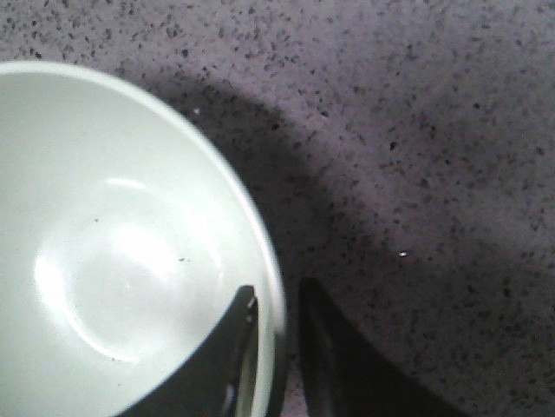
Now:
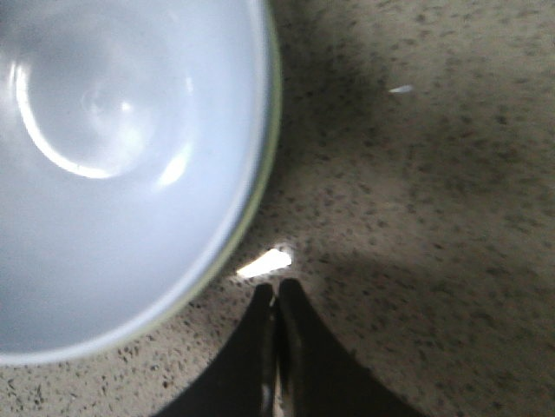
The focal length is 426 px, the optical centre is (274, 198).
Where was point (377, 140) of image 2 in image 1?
[379, 302]
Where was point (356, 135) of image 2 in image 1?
[358, 295]
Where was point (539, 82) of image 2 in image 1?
[545, 256]
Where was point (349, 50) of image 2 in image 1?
[351, 209]
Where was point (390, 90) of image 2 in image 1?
[393, 253]
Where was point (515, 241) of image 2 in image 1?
[516, 414]
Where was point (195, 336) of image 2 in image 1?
out of view
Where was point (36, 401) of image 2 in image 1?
out of view
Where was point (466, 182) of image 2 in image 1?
[469, 352]
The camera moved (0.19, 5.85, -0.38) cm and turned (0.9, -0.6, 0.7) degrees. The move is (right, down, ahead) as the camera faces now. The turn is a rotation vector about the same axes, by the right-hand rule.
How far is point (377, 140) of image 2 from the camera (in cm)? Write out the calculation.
In image 1: (379, 302)
Lens distortion: small
Corrected for the turn = (379, 302) rotated by (-0.9, 0.6, -0.7) degrees = (385, 308)
Parallax in y = 308 - 140 = 168 px
Pixels from centre = 308 - 198 = 110 px
Depth = (focal length · move down - pixels from centre · move ahead) / parallax = (426 · 5.85 - 110 · (-0.38)) / 168 = (2492.1 - (-41.8)) / 168 = 2533.9 / 168 = 15.1 cm
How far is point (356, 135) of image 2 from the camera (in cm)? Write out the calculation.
In image 1: (358, 295)
Lens distortion: small
Corrected for the turn = (358, 295) rotated by (-0.9, 0.6, -0.7) degrees = (364, 301)
Parallax in y = 301 - 135 = 166 px
Pixels from centre = 301 - 198 = 103 px
Depth = (focal length · move down - pixels from centre · move ahead) / parallax = (426 · 5.85 - 103 · (-0.38)) / 166 = (2492.1 - (-39.14)) / 166 = 2531.24 / 166 = 15.2 cm
